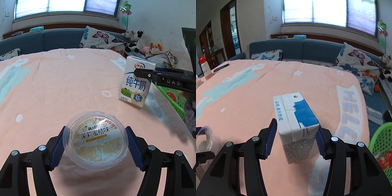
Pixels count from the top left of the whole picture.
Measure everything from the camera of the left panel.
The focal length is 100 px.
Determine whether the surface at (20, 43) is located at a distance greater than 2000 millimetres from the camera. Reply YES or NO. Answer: NO
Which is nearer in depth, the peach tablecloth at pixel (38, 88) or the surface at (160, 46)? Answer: Of the peach tablecloth at pixel (38, 88) and the surface at (160, 46), the shallower in depth is the peach tablecloth at pixel (38, 88).
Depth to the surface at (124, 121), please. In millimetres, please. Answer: Seen from the camera, the surface at (124, 121) lies at a depth of 217 millimetres.
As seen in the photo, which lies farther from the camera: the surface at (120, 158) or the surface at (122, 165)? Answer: Of the surface at (120, 158) and the surface at (122, 165), the one farther from the camera is the surface at (122, 165).
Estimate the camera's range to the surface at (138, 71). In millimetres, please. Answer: The surface at (138, 71) appears at a camera distance of 198 millimetres.
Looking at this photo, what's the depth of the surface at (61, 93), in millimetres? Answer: The estimated depth of the surface at (61, 93) from the camera is 249 millimetres.
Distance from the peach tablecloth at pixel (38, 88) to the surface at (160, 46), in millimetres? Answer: A straight line from the surface at (160, 46) to the peach tablecloth at pixel (38, 88) would be 1350 millimetres long.
